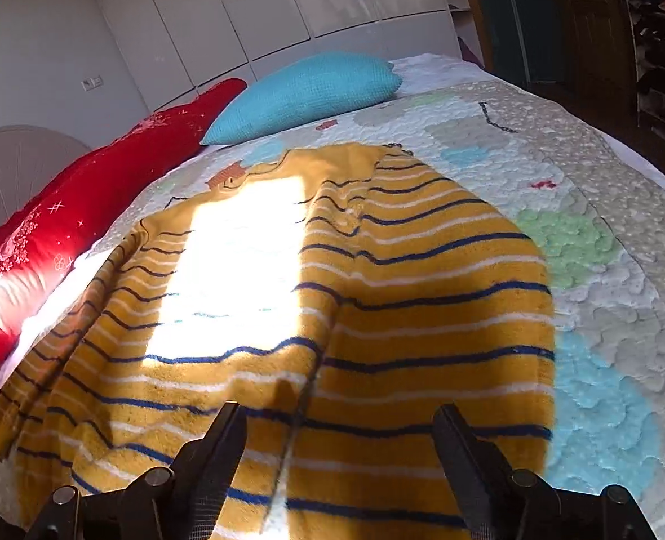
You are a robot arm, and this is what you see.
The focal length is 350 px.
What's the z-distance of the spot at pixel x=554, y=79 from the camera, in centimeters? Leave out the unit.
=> 235.3
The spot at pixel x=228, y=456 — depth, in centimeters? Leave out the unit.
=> 8.7
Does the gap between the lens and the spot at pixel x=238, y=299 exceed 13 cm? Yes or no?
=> Yes
